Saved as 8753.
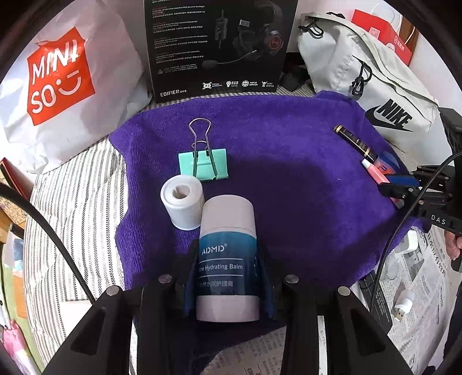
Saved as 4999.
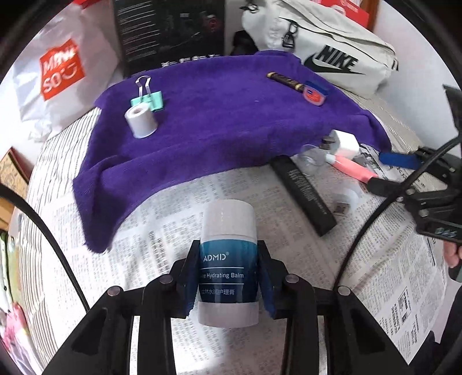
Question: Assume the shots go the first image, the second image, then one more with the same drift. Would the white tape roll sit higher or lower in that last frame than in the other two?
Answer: higher

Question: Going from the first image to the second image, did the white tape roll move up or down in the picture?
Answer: up

